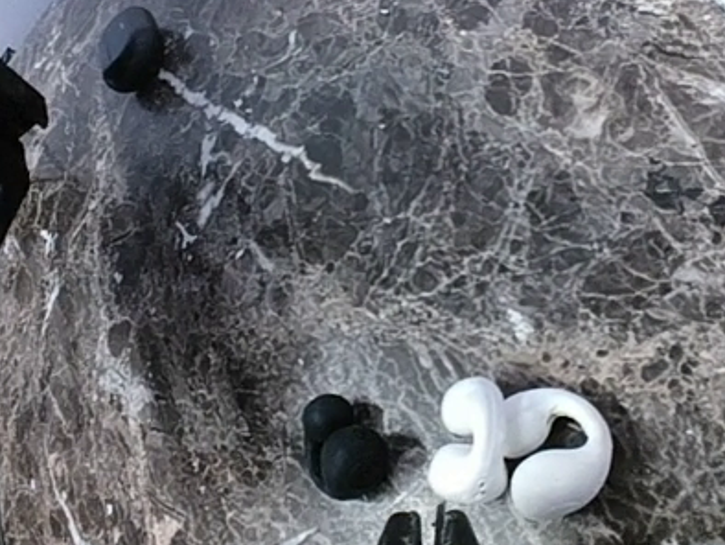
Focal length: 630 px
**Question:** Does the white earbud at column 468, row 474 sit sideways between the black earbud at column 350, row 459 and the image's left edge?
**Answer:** no

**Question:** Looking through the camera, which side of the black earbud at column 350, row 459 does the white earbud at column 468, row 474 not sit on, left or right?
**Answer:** left

